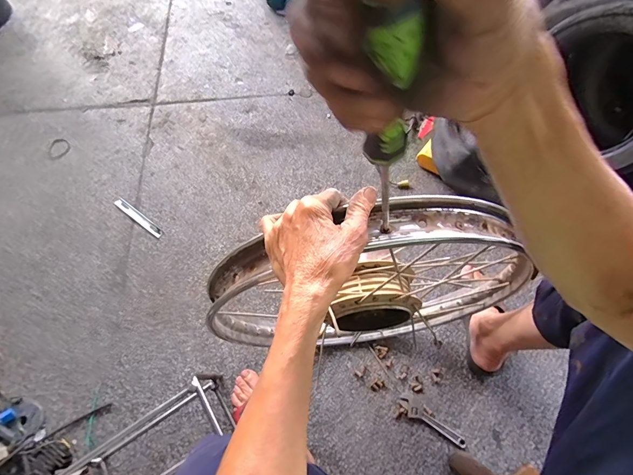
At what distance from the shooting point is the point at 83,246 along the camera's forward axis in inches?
31.97

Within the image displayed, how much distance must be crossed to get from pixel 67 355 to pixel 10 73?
100.3cm

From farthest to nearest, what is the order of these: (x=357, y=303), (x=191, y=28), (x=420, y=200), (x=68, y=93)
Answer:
1. (x=191, y=28)
2. (x=68, y=93)
3. (x=357, y=303)
4. (x=420, y=200)

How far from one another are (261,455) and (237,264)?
0.214 m

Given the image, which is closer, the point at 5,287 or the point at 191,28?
the point at 5,287

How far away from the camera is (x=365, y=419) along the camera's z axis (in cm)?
66.0

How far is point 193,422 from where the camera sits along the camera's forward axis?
0.646 m

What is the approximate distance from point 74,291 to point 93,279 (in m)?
0.045

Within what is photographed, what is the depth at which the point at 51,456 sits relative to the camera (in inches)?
23.52

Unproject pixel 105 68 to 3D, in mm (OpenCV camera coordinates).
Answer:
(-707, -566, 1102)

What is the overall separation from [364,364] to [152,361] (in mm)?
449

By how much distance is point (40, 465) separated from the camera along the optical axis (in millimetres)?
586

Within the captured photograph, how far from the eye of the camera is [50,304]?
74.7 centimetres

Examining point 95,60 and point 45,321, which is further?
point 95,60

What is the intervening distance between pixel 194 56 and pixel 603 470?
1.380 metres

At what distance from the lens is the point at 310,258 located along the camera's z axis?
26.7cm

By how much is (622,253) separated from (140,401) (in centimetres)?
77.6

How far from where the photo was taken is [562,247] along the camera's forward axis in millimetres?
231

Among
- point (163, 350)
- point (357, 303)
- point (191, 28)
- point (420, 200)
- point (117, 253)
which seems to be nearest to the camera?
point (420, 200)

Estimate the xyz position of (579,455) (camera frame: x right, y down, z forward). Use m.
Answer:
(0.294, 0.243, 0.366)

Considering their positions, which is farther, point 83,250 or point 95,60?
point 95,60

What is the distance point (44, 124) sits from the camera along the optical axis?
988mm

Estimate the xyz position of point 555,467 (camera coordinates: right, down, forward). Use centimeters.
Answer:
(27.0, 26.0, 37.1)
